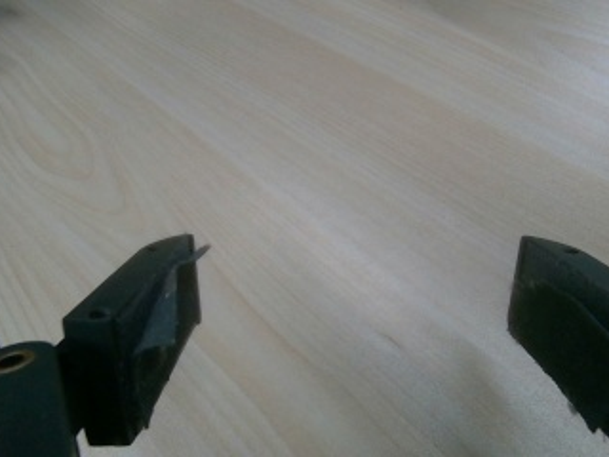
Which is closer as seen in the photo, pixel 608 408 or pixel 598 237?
pixel 608 408

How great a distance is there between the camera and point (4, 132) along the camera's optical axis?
0.710ft

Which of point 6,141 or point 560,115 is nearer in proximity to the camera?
point 560,115

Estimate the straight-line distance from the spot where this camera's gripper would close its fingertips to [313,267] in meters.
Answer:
0.038

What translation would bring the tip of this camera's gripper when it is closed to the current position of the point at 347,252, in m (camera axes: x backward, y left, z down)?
(-0.037, -0.004, 0.002)

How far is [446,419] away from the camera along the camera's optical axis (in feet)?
0.383

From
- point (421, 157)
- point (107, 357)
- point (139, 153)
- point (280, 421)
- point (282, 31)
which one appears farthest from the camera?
point (282, 31)

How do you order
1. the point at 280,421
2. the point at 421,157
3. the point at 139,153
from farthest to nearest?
the point at 139,153 → the point at 421,157 → the point at 280,421

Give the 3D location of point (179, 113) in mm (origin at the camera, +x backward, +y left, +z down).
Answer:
(-203, 61, -56)

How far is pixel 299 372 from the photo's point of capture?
0.130 meters

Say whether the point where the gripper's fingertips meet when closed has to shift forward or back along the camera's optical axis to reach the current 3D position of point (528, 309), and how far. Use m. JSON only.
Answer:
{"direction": "back", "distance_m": 0.025}

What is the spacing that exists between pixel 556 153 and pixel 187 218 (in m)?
0.148

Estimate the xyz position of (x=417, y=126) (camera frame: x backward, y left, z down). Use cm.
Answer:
(-17.5, -4.8, -4.3)

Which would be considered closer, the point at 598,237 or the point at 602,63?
the point at 598,237

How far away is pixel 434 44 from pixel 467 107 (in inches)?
1.79

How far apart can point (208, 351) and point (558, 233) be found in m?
0.126

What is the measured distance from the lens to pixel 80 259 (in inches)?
6.54

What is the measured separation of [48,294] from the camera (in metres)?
0.160

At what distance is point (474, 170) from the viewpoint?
15.9cm

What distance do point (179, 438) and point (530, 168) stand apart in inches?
6.08

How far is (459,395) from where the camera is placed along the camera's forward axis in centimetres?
12.0

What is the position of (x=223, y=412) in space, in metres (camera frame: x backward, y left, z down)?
(-0.127, 0.025, 0.056)

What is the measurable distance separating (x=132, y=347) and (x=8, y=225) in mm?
153

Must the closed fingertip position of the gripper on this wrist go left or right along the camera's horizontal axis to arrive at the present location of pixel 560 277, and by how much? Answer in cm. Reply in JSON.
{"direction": "right", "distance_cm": 3.7}

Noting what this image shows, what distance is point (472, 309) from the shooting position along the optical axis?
132 mm

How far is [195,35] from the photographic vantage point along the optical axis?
0.236 meters

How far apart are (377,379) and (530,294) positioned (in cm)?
5.7
